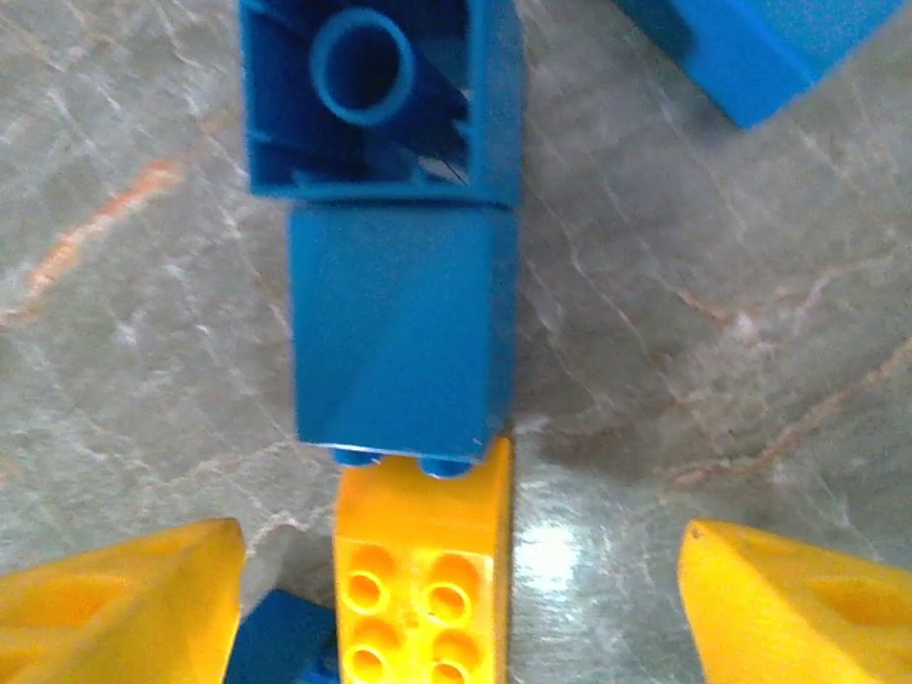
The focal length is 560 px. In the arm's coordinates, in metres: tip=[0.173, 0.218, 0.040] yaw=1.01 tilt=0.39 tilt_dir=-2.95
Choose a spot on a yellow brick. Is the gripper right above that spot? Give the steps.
Yellow brick: pixel (421, 570)
Where the gripper would land: (475, 523)
Error right in the image ≈ -0.010 m
Error up in the image ≈ -0.009 m
Image right, in the arm's axes = (cos(yaw), sin(yaw)) = (cos(1.01), sin(1.01)) = (0.532, 0.847)
Image up, in the arm's axes = (-sin(yaw), cos(yaw)) = (-0.847, 0.532)
Move = error right * image right + error up * image up = -0.010 * (0.532, 0.847) + (-0.009) * (-0.847, 0.532) = (0.002, -0.013) m
Goal = tip + move = (0.173, 0.218) + (0.002, -0.013) = (0.175, 0.205) m
Length of the move = sqrt(0.002^2 + (-0.013)^2) = 0.013 m
Lined up (within 0.02 m)? 0.013 < 0.02, so yes
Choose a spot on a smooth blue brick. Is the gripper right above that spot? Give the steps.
Smooth blue brick: pixel (399, 321)
Where the gripper would land: (475, 523)
Error right in the image ≈ -0.008 m
Error up in the image ≈ 0.040 m
Image right, in the arm's axes = (cos(yaw), sin(yaw)) = (cos(1.01), sin(1.01)) = (0.532, 0.847)
Image up, in the arm's axes = (-sin(yaw), cos(yaw)) = (-0.847, 0.532)
Move = error right * image right + error up * image up = -0.008 * (0.532, 0.847) + 0.040 * (-0.847, 0.532) = (-0.038, 0.015) m
Goal = tip + move = (0.173, 0.218) + (-0.038, 0.015) = (0.135, 0.233) m
Length of the move = sqrt((-0.038)^2 + 0.015^2) = 0.041 m
Lined up (within 0.02 m)? 0.041 >= 0.02, so no
